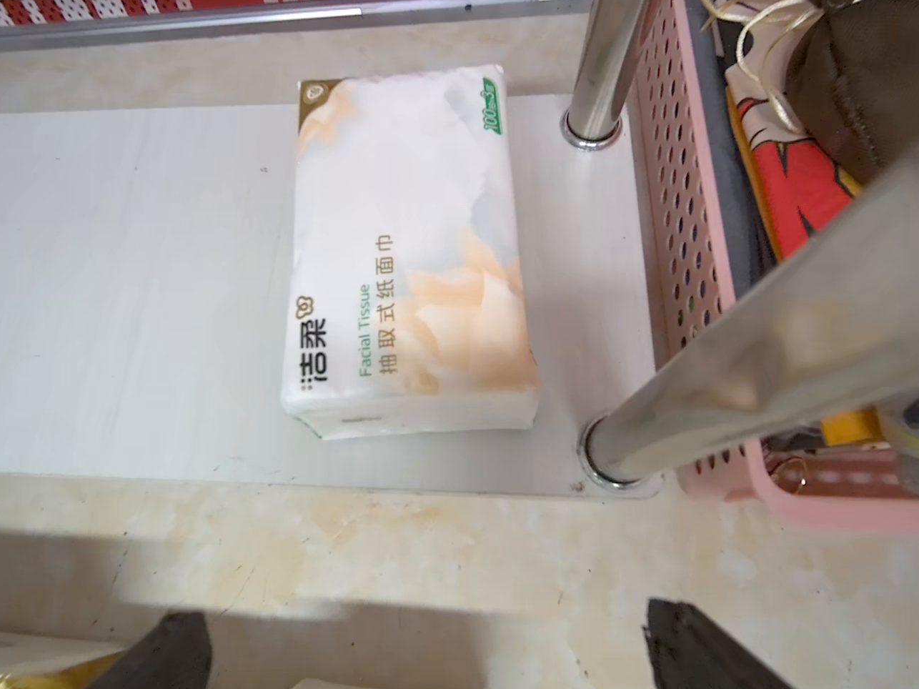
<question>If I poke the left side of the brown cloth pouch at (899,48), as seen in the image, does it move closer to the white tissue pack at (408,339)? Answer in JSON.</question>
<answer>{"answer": "no"}</answer>
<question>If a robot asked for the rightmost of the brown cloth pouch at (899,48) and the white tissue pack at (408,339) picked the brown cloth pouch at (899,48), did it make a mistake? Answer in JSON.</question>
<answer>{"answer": "no"}</answer>
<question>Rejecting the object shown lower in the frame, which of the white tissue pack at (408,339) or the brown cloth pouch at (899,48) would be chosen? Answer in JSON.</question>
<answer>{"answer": "the brown cloth pouch"}</answer>
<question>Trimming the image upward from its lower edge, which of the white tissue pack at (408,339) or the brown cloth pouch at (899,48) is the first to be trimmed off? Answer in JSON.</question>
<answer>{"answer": "the white tissue pack"}</answer>
